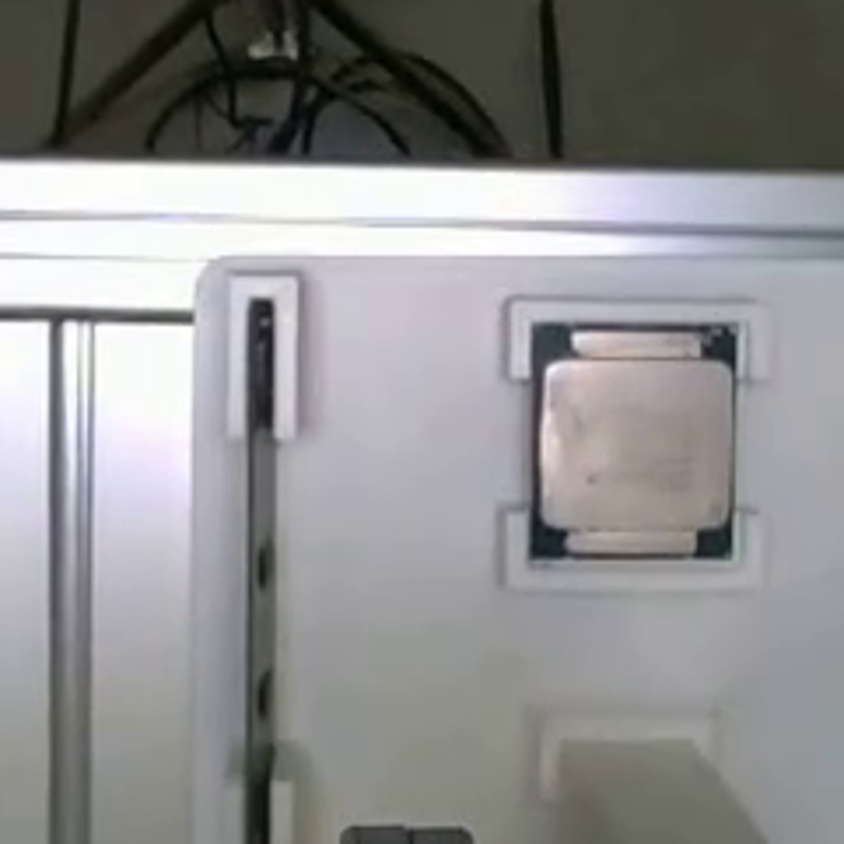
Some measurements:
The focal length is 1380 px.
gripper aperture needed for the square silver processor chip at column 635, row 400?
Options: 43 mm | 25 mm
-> 43 mm
